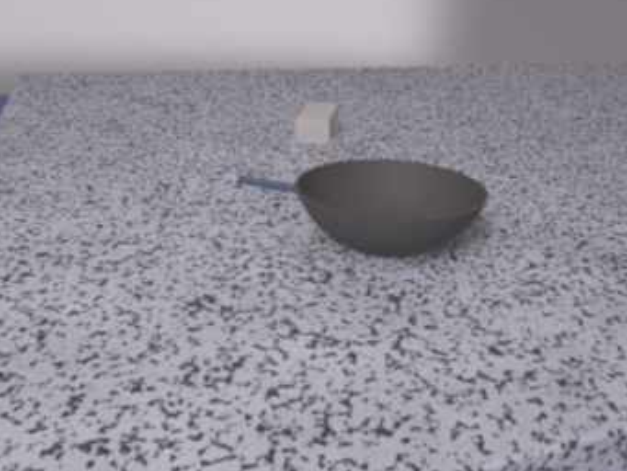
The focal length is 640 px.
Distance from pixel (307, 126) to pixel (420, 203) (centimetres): 26.1
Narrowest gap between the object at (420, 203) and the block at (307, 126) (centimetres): 21.4
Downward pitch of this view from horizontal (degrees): 23
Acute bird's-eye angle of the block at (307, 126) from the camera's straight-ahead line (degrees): 7
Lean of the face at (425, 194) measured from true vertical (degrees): 36
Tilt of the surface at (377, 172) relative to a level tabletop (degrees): 65
